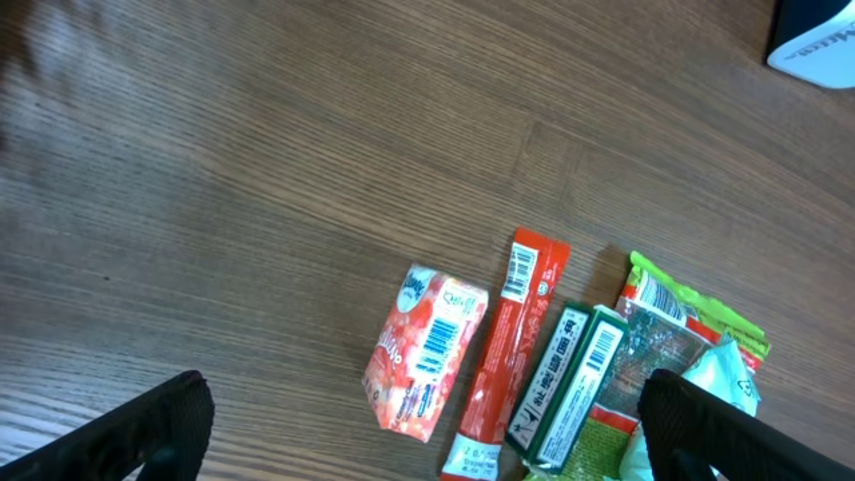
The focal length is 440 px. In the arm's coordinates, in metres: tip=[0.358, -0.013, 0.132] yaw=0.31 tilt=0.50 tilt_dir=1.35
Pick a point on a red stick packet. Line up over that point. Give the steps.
Red stick packet: at (539, 253)
Going straight down, the gripper lands at: (355, 295)
Offset right in the picture ≈ 0.105 m
Offset up in the picture ≈ 0.023 m
Picture right, in the arm's axes = (cos(yaw), sin(yaw)) = (cos(0.31), sin(0.31)) = (0.952, 0.305)
Picture up, in the arm's axes = (-sin(yaw), cos(yaw)) = (-0.305, 0.952)
Move = offset right · picture right + offset up · picture up = 0.105 · (0.952, 0.305) + 0.023 · (-0.305, 0.952) = (0.093, 0.054) m
New position = tip + move = (0.358, -0.013) + (0.093, 0.054) = (0.451, 0.041) m
Length of the move = √(0.093² + 0.054²) = 0.108 m
Lined up to begin with (within 0.02 m)? 0.108 ≥ 0.02, so no
